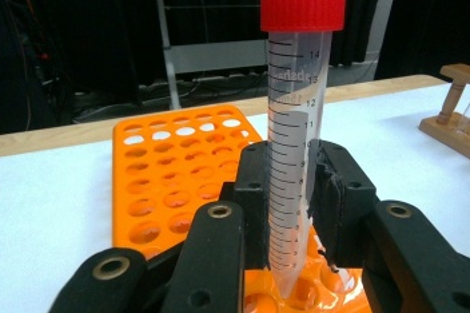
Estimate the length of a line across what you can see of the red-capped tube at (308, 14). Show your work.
Physical size ≈ 1.8 cm
Endpoints: (261, 14), (343, 14)
Size in pixels = 343 - 261 = 82 px
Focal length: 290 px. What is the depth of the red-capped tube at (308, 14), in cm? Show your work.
Depth = focal length × physical size / size in pixels = 290 × 1.8 / 82 = 6.4 cm
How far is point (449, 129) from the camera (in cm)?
36.0
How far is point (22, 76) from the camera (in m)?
1.08
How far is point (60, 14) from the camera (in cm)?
148.4
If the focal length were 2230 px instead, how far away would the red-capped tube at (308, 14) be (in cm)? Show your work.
Depth = focal length × physical size / size in pixels = 2230 × 1.8 / 82 = 49.0 cm
